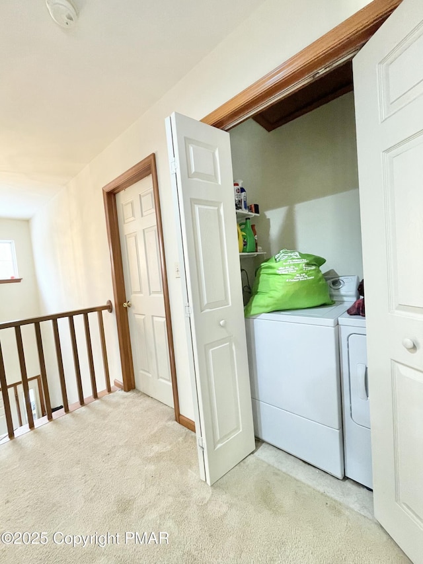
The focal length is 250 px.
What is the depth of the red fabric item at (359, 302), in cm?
128.6
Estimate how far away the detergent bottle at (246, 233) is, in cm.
183.5
